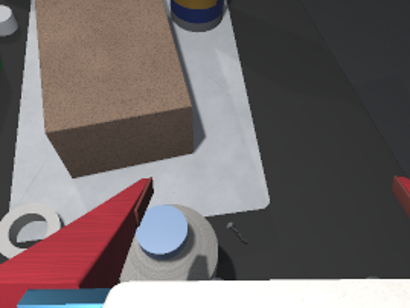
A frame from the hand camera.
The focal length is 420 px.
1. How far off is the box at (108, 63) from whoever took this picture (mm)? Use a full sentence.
The estimated depth of the box at (108, 63) from the camera is 399 mm.
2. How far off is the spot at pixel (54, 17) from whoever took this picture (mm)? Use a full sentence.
The estimated depth of the spot at pixel (54, 17) from the camera is 426 mm.
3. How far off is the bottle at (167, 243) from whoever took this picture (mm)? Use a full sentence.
The estimated depth of the bottle at (167, 243) from the camera is 251 mm.
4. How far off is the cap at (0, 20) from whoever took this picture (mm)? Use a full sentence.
The estimated depth of the cap at (0, 20) from the camera is 514 mm.
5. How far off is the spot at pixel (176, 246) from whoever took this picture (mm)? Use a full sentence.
The estimated depth of the spot at pixel (176, 246) from the camera is 250 mm.
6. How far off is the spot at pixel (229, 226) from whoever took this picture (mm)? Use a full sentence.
The estimated depth of the spot at pixel (229, 226) from the camera is 407 mm.
